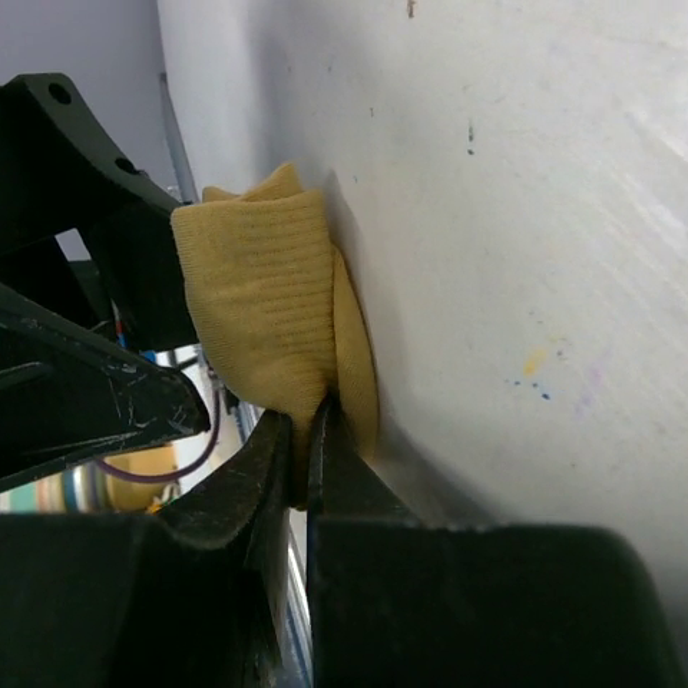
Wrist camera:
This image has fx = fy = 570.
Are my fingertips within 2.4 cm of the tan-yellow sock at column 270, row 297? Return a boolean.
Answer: False
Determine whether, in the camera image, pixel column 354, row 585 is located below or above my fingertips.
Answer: Below
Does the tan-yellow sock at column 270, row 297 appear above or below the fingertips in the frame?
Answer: Above
